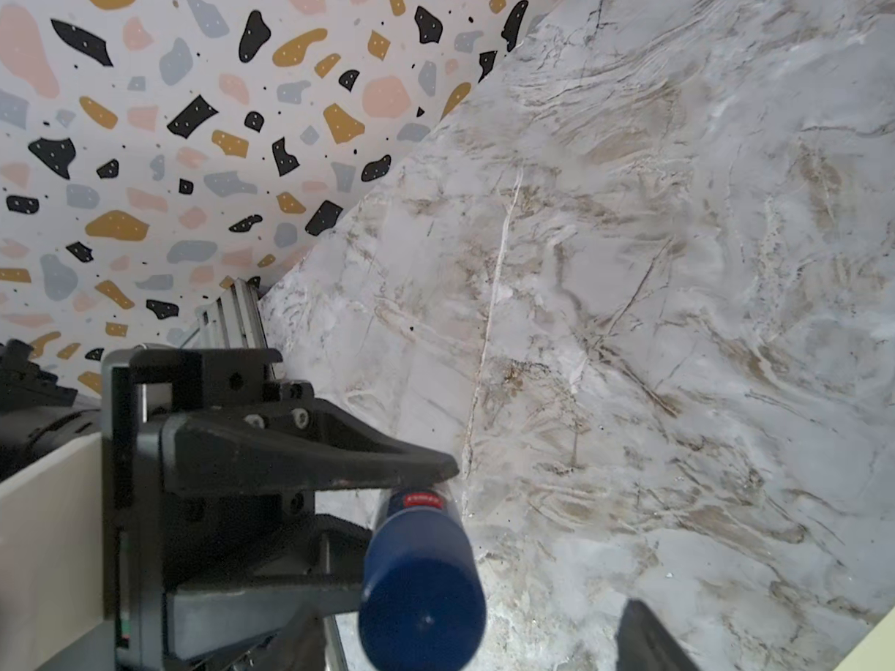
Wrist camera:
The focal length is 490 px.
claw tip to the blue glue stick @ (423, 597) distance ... 1cm.
